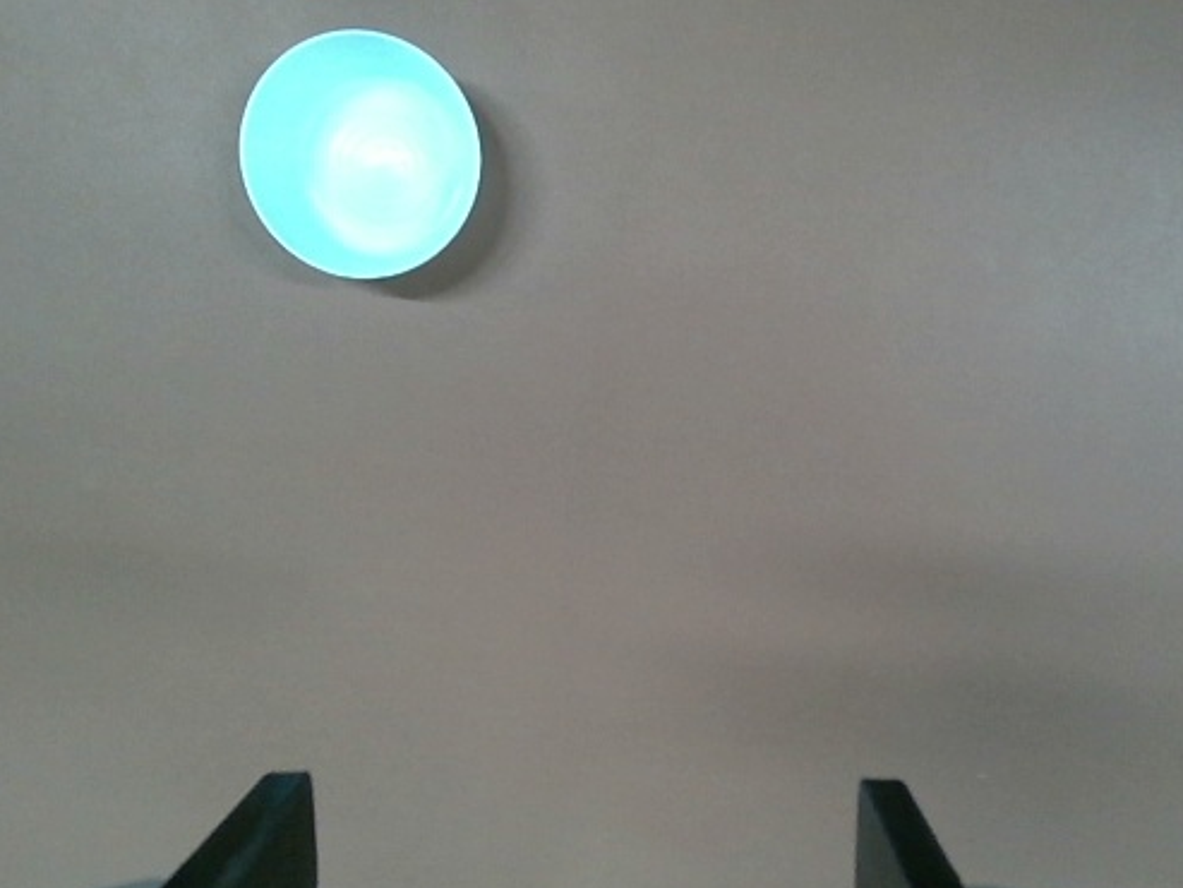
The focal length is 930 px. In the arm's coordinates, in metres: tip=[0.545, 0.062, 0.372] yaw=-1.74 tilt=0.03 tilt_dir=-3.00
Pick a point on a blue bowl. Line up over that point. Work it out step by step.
Blue bowl: pixel (358, 135)
Where the gripper would land: (625, 473)
Error right in the picture ≈ -0.140 m
Error up in the picture ≈ 0.187 m
Picture right, in the arm's axes = (cos(yaw), sin(yaw)) = (cos(-1.74), sin(-1.74)) = (-0.168, -0.986)
Picture up, in the arm's axes = (-sin(yaw), cos(yaw)) = (0.986, -0.168)
Move = error right × picture right + error up × picture up = -0.140 × (-0.168, -0.986) + 0.187 × (0.986, -0.168) = (0.208, 0.107) m
New position = tip + move = (0.545, 0.062) + (0.208, 0.107) = (0.753, 0.169) m
Length of the move = √(0.208² + 0.107²) = 0.234 m
Lined up already (within 0.02 m)? 0.234 ≥ 0.02, so no
